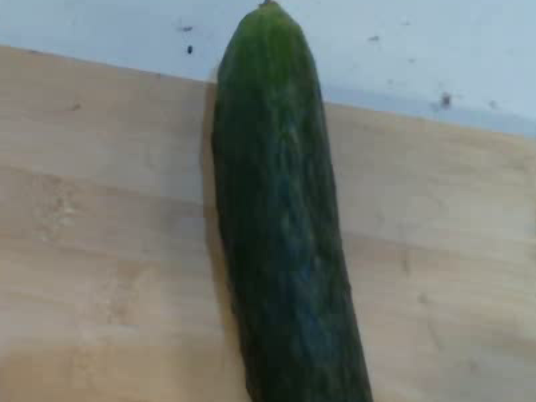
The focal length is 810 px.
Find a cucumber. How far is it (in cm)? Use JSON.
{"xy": [277, 209], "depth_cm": 25.3}
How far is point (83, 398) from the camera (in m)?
0.29
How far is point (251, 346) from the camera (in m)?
0.26
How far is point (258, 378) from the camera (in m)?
0.26
